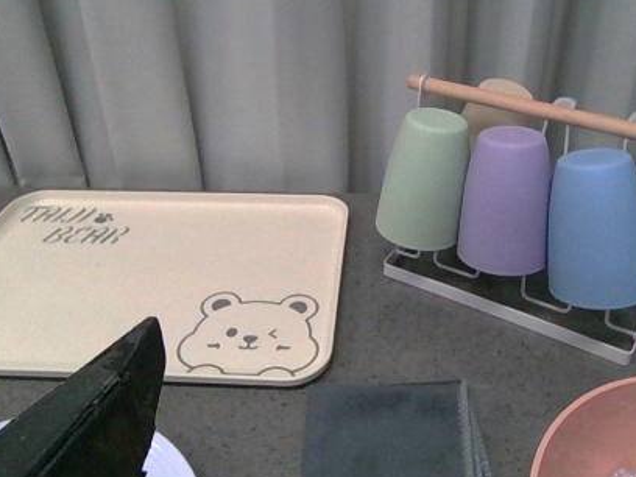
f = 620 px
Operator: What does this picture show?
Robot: A dark gripper reaches over a grey tabletop holding a tray with a bear drawing, a rack of upside-down cups, a folded cloth and parts of some round dishes, with a curtain behind.
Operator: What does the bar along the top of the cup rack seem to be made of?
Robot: It seems to be made of wood.
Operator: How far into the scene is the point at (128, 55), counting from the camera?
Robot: about 25.7 inches
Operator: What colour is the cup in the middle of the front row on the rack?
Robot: Light purple
